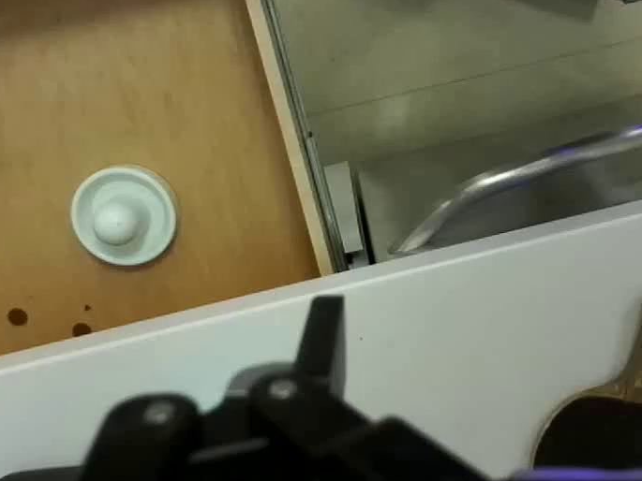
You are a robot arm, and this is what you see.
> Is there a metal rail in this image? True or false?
true
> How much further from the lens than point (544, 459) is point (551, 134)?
How much farther point (551, 134) is than point (544, 459) from the camera: 656 millimeters.
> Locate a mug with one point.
I can't spot any mug.
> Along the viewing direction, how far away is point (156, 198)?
Measured from the camera, point (156, 198) is 707 millimeters away.
